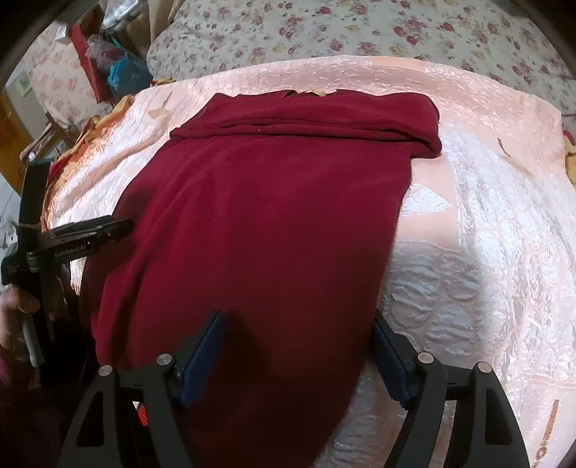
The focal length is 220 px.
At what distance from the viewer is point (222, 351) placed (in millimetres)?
109

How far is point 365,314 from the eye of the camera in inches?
4.10

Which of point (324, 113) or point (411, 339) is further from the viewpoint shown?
point (324, 113)

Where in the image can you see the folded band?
(306, 121)

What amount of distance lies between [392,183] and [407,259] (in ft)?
0.20

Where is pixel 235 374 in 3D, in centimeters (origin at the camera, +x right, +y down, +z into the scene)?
(-2.9, 7.5, 10.1)

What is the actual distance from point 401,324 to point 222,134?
0.29 m

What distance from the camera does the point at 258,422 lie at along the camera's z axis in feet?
0.27

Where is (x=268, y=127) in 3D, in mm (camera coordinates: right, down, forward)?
(-24, -127, 245)

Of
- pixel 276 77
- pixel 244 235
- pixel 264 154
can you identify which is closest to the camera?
pixel 244 235

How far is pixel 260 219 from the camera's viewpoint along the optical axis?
159 mm

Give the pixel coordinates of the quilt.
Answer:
[487,234]

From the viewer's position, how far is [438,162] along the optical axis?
172 mm

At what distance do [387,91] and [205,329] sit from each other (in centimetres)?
42.2

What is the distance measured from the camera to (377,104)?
23.0 cm

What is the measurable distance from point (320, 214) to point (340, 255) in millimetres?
35

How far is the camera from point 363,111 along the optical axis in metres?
0.21

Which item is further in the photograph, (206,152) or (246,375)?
(206,152)

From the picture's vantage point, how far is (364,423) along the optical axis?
7.8 cm
